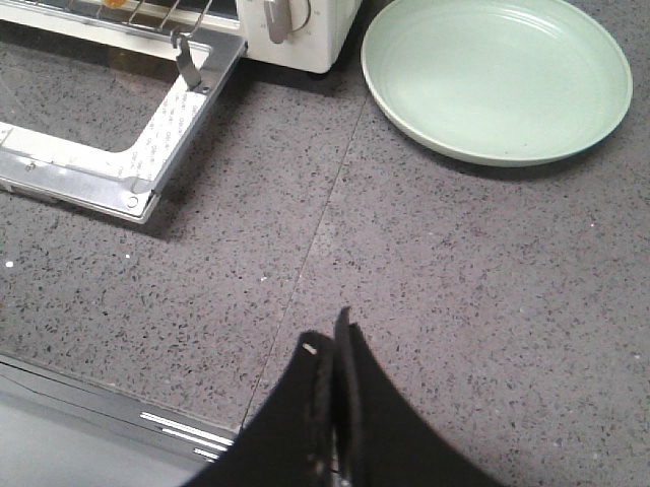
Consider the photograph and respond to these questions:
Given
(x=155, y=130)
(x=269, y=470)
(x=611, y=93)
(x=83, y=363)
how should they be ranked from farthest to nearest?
(x=611, y=93)
(x=155, y=130)
(x=83, y=363)
(x=269, y=470)

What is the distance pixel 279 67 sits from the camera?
16.23 inches

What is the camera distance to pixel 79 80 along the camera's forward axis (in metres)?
0.402

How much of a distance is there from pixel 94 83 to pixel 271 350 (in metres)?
0.264

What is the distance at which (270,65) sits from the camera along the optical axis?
0.413 m

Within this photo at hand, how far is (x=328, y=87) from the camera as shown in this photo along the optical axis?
40.0 cm

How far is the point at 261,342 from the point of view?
290mm

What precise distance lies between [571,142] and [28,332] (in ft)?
1.220

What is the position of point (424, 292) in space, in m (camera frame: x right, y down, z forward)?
(0.062, 0.037, 0.306)

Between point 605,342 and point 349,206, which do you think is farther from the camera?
point 349,206

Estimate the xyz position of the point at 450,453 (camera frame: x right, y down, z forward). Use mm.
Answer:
(17, 30, 68)

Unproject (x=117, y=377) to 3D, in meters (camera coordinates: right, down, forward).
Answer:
(-0.113, 0.081, 0.279)

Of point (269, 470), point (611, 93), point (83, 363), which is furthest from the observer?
point (611, 93)

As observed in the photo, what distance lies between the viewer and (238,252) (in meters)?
0.321

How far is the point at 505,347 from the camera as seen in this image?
28.8 centimetres

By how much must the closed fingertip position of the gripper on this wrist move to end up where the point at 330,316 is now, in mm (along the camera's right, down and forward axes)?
(2, 18, 182)

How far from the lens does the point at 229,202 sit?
1.120ft

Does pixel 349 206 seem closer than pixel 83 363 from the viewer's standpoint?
No

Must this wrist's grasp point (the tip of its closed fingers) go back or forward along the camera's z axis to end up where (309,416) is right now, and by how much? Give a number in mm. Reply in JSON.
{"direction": "back", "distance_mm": 38}

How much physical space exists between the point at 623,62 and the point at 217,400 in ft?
1.209

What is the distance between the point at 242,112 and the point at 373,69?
10.5 centimetres

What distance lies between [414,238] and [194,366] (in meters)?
0.156

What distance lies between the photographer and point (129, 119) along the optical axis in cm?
38.0

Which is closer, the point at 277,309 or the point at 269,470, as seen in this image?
the point at 269,470

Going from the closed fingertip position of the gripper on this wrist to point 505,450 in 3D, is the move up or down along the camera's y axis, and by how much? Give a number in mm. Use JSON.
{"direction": "down", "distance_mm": 81}

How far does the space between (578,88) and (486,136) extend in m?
0.090

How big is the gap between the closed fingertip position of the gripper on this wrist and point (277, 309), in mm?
187
